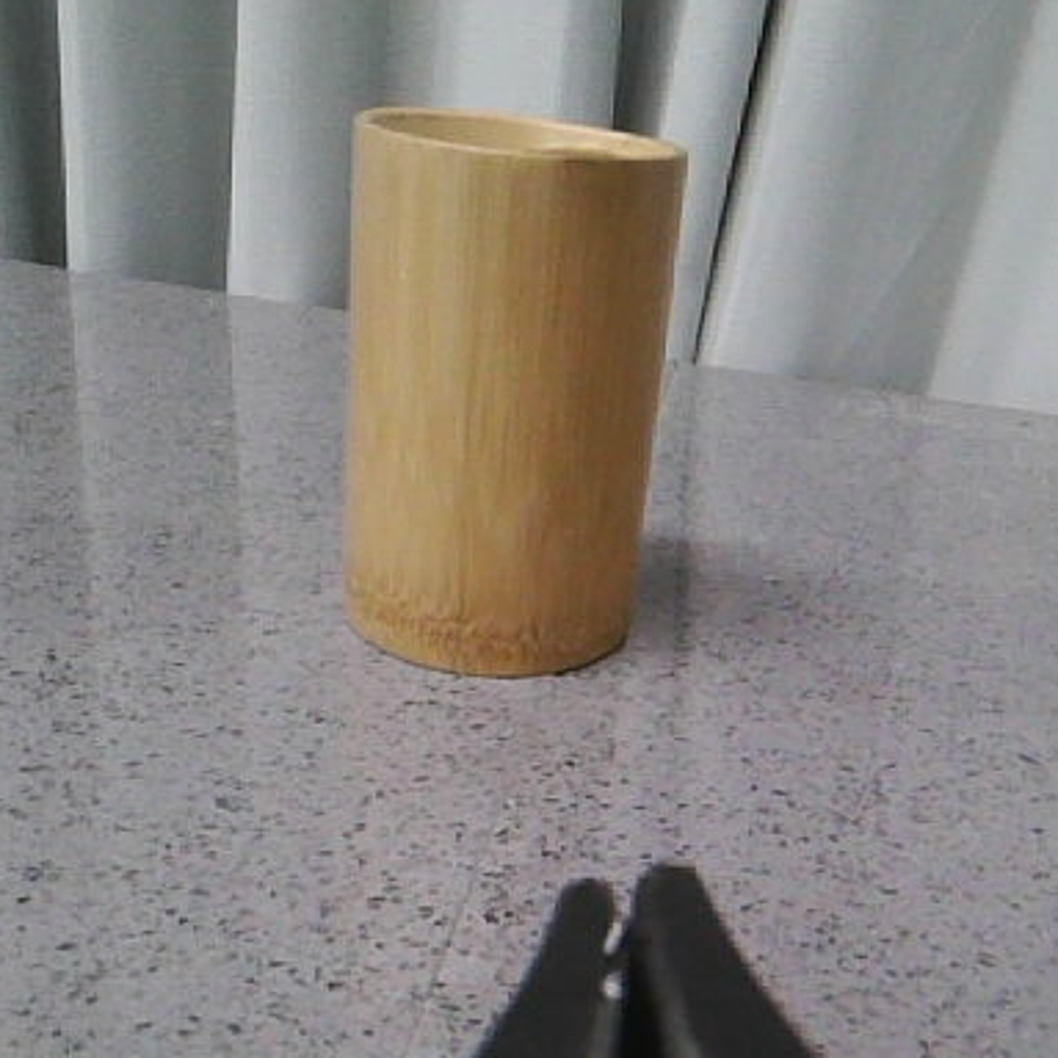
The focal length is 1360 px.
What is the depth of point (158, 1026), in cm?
22.4
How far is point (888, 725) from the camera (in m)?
0.35
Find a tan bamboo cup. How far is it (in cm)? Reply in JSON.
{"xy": [515, 238], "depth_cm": 30.0}
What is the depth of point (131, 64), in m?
0.67
